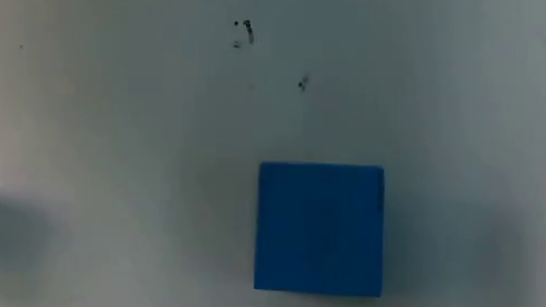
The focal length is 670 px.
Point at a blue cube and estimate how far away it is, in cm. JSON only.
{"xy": [321, 229], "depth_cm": 25.9}
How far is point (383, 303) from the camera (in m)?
0.30
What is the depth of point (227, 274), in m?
0.31
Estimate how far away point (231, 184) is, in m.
0.32
